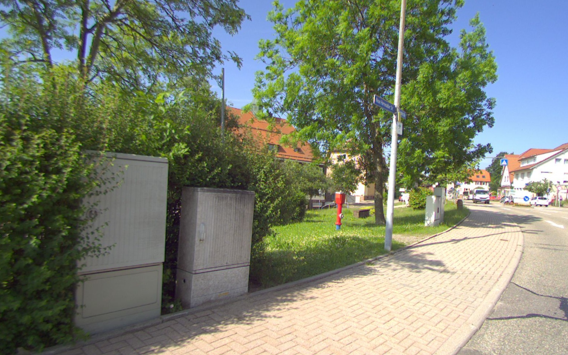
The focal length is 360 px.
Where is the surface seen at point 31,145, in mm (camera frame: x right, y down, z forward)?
(-1774, -212, 2665)

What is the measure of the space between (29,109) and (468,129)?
578 inches

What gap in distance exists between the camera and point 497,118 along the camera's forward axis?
15.5m

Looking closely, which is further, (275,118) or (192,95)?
(275,118)

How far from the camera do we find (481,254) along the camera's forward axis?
25.1 ft

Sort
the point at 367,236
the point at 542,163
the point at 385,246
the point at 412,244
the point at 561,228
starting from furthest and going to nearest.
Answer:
the point at 542,163 > the point at 561,228 > the point at 367,236 > the point at 412,244 > the point at 385,246

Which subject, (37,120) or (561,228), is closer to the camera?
(37,120)

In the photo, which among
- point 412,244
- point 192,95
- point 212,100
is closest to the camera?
point 192,95

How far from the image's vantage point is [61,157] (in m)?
2.86

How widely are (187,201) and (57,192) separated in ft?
4.37

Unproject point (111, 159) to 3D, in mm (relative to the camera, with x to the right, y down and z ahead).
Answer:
(-1454, -148, 3167)

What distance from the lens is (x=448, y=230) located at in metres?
11.5

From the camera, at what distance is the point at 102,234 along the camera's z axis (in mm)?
3127

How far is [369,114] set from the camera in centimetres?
1401

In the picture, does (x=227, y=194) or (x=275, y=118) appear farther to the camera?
(x=275, y=118)

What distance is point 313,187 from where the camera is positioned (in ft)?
188

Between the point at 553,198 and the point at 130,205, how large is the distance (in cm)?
8025

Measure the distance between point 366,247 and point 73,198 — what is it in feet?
20.0

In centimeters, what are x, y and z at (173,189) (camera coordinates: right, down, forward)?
(-121, 13, 407)

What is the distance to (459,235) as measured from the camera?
34.3 ft

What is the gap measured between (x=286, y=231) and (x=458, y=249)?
5438mm

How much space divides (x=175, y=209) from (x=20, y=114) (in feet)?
5.65

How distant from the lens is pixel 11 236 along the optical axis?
2.64m
